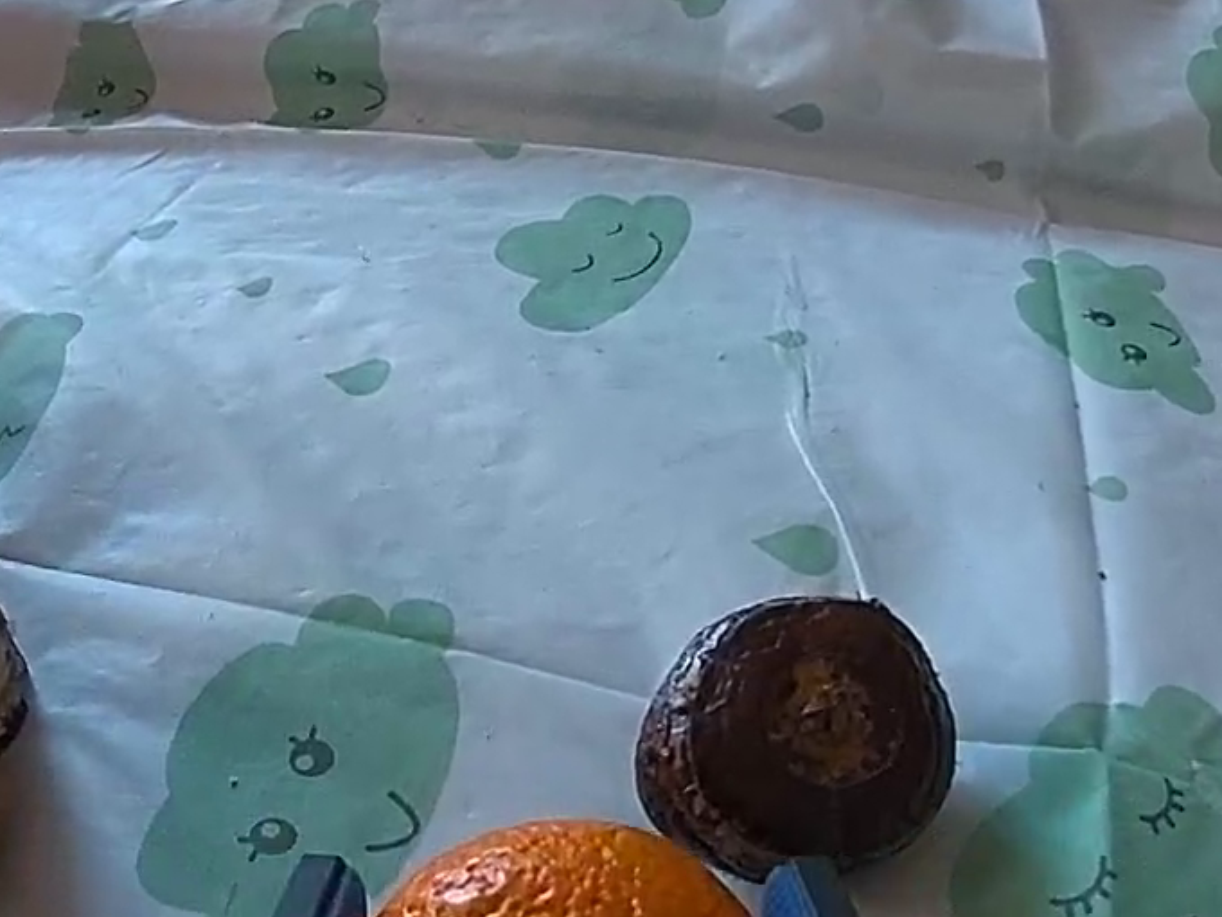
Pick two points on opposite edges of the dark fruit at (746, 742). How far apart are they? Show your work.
Actual size: about 4.2 cm
Opposite edges: (635, 758), (952, 715)
Size in pixels = sqrt((952 - 635)^2 + (758 - 715)^2) = 320 px
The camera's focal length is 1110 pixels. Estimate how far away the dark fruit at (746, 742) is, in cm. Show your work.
Distance = focal length * actual size / size in pixels = 1110 * 4.2 / 320 = 14.6 cm
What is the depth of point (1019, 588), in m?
0.17
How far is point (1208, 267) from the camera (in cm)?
24.7
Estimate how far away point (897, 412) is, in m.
0.21
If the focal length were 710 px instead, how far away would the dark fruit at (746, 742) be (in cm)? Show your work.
Distance = focal length * actual size / size in pixels = 710 * 4.2 / 320 = 9.3 cm
